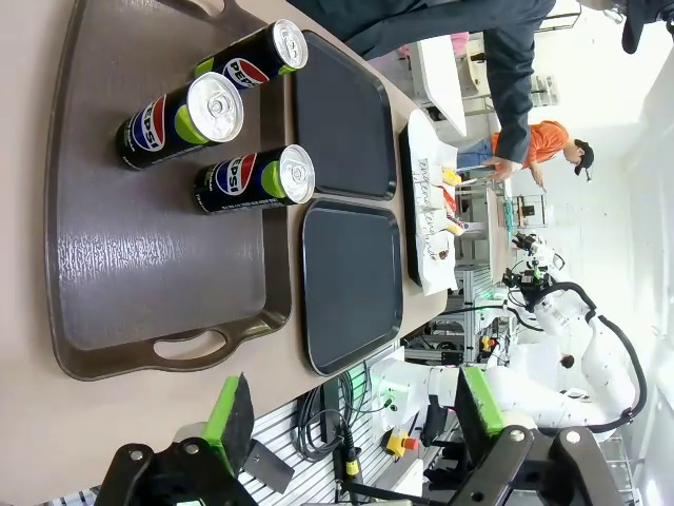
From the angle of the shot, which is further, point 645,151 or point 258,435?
point 645,151

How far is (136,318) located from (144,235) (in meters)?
0.075

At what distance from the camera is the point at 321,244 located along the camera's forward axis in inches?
22.24

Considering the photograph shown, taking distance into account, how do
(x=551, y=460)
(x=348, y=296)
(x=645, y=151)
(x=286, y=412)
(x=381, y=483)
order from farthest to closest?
(x=645, y=151), (x=381, y=483), (x=286, y=412), (x=348, y=296), (x=551, y=460)

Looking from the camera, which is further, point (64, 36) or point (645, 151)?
point (645, 151)

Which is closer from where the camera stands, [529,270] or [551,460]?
[551,460]

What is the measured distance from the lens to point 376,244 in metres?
0.724

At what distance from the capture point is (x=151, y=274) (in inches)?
12.61

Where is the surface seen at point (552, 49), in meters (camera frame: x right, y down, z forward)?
(2.473, -2.403, 3.431)

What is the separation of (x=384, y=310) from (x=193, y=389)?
456 millimetres

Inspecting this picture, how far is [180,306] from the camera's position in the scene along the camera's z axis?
34.7 centimetres

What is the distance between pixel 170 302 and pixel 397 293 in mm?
539

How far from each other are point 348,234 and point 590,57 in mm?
4374

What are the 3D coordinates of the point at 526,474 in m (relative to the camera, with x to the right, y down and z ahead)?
(0.052, 0.059, 0.084)

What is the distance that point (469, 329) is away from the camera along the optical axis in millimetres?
2458

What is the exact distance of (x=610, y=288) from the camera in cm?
361.9

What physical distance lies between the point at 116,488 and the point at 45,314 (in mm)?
233

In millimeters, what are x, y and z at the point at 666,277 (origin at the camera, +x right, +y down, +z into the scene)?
(3359, 198, 2854)

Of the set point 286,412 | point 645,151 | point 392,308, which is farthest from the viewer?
point 645,151

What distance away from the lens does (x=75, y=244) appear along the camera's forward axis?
0.257 m

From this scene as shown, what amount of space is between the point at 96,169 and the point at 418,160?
0.722 m

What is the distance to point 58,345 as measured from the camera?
0.233 meters

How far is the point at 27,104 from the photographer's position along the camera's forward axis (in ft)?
0.692
